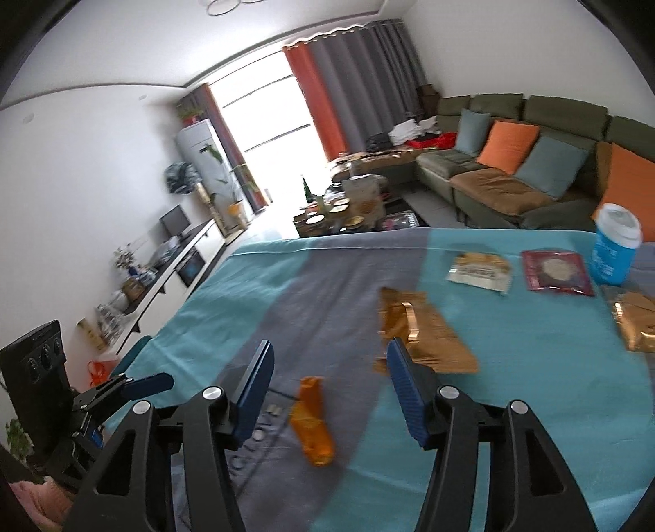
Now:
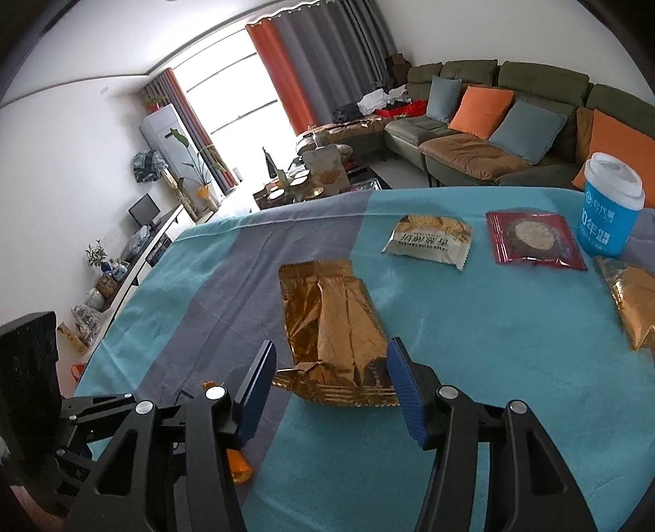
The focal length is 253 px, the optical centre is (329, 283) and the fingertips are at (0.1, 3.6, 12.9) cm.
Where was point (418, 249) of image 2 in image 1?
[472, 278]
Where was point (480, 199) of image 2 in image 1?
[516, 240]
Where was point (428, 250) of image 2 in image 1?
[480, 279]
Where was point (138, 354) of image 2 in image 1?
[205, 355]
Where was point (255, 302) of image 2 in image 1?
[338, 315]
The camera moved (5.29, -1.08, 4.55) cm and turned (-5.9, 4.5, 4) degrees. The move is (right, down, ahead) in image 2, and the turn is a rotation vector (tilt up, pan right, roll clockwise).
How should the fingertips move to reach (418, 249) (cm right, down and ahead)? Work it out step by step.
Same point in image 1: (472, 278)
Lens distortion: too large to triangulate
Depth: about 16.7 cm
Right of the camera: about 6.2 cm
Down from the camera: about -2.4 cm
Offset = (right, down, depth) - fingertips = (6.2, -2.4, 16.7) - (0.1, 3.6, 12.9) = (6.1, -6.0, 3.8) cm
Between the fingers? no
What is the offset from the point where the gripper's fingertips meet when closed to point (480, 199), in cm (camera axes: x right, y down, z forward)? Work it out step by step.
Same point in image 1: (516, 240)
Lens distortion: too large to triangulate
Depth: about 19.1 cm
Right of the camera: about 13.8 cm
Down from the camera: about -7.7 cm
Offset = (right, down, depth) - fingertips = (13.8, -7.7, 19.1) - (0.1, 3.6, 12.9) = (13.7, -11.3, 6.2) cm
Between the fingers? no
